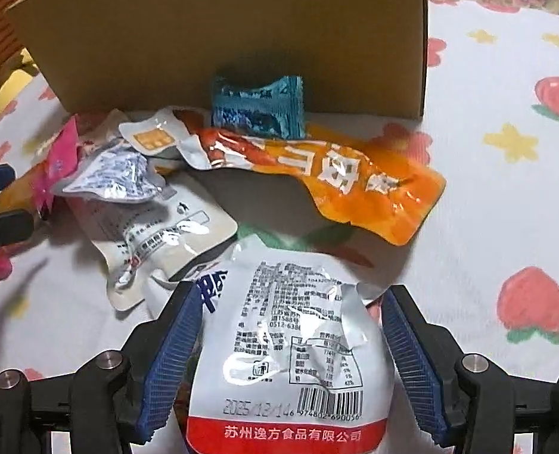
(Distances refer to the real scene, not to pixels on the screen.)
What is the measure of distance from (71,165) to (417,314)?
181 mm

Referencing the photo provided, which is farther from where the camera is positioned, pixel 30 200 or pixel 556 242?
pixel 30 200

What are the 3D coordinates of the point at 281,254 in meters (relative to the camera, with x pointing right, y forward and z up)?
(0.001, 0.153, -0.011)

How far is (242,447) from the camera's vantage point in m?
0.10

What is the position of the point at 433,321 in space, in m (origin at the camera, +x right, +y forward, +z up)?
(0.059, 0.130, -0.038)

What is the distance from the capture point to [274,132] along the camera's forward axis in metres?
0.18

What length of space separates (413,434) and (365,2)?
0.585ft

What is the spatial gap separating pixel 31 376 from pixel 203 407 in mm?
123

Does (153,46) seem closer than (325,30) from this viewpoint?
No

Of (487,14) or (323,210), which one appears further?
(487,14)

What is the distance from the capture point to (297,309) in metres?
0.12

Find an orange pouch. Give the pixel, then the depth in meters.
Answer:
(361,181), 0.149 meters

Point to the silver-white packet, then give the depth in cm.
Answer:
[295, 360], 10.9 cm

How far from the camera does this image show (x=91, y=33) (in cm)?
19.9

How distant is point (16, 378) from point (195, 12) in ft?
0.61

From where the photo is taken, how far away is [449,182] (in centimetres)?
16.4

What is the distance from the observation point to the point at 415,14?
5.41 inches

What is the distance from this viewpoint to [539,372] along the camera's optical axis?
10.6 cm

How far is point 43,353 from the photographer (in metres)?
0.16
